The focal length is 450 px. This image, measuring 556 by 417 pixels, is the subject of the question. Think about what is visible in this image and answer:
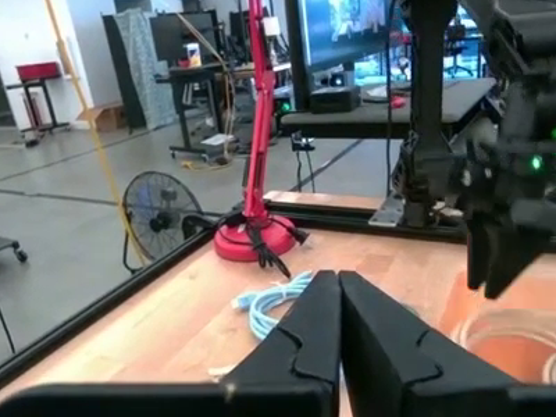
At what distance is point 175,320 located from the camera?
644 millimetres

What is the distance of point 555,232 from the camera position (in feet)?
1.171

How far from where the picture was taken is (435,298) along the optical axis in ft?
2.033

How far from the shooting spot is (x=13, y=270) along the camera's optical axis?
117.52 inches

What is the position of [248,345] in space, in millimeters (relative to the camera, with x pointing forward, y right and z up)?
(570, -37, -173)

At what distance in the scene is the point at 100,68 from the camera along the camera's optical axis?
621.0 cm

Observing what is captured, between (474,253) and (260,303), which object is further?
(260,303)

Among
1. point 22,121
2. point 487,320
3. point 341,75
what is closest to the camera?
point 487,320

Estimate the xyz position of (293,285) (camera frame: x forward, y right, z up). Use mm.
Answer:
(656, 24, -112)

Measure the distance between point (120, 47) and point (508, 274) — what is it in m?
6.411

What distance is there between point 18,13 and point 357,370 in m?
7.214

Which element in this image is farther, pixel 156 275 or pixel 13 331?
pixel 13 331

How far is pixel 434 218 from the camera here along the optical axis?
79.3 centimetres

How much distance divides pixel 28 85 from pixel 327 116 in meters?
6.069

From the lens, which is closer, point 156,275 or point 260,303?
point 260,303

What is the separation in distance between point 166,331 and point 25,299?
93.98 inches

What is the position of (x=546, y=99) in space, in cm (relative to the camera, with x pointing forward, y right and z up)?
(35.9, 22.1, 8.9)

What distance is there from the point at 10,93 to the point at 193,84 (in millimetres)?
2702

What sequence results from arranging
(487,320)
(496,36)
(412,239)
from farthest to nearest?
(412,239), (487,320), (496,36)

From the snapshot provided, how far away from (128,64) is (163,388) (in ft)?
21.596

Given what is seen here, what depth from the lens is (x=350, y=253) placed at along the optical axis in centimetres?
77.5

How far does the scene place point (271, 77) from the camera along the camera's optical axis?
798mm

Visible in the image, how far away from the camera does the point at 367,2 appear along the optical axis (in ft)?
4.470
